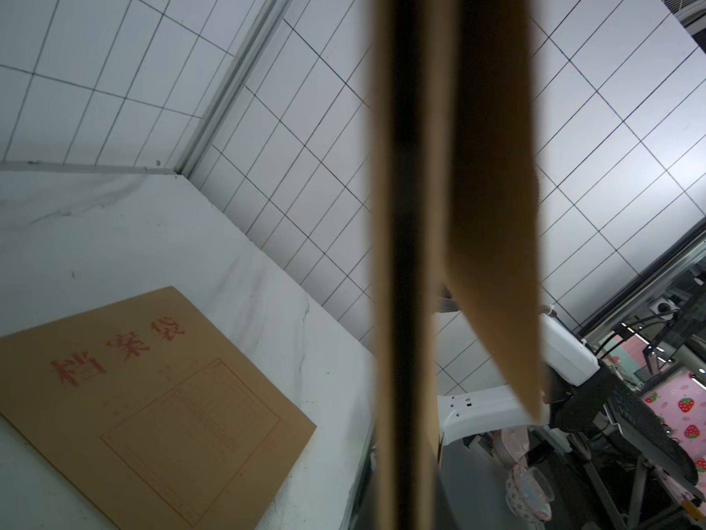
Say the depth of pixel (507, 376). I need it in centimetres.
9.2 centimetres
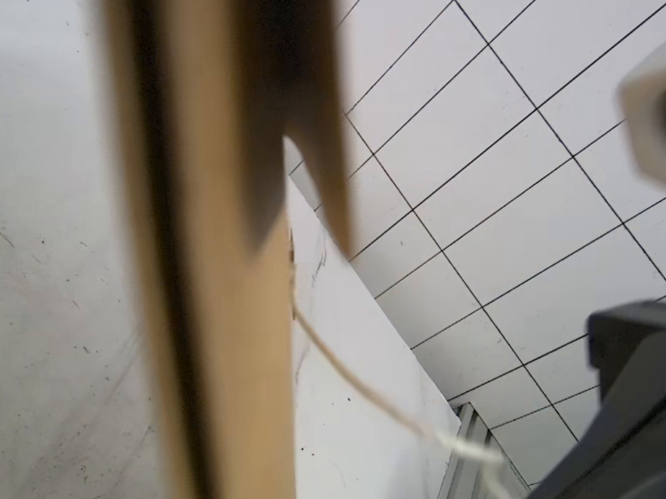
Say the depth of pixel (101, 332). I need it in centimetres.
30.4 centimetres
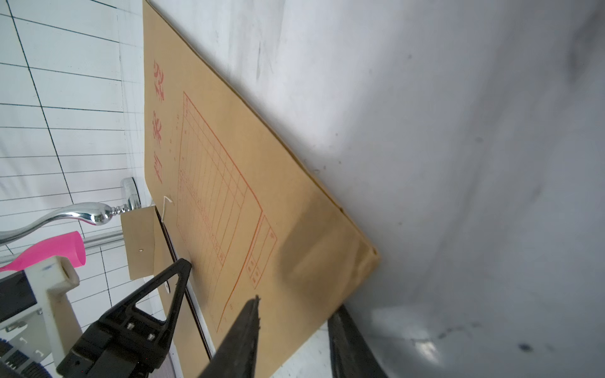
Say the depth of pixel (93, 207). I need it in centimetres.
50.0 centimetres
